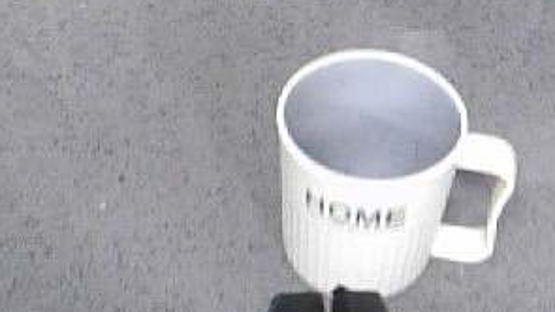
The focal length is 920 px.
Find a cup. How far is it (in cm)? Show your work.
Position in the image: (377, 140)
Edges: (391, 53), (403, 288)
Span in pixels = √((403 - 391)² + (288 - 53)²) = 235 px
Physical span ≈ 11.3 cm
Distance = focal length × physical span / span in pixels = 920 × 11.3 / 235 = 44.2 cm
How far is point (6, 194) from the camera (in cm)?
48.1
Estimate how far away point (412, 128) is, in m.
0.424
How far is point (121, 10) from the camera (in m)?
0.574
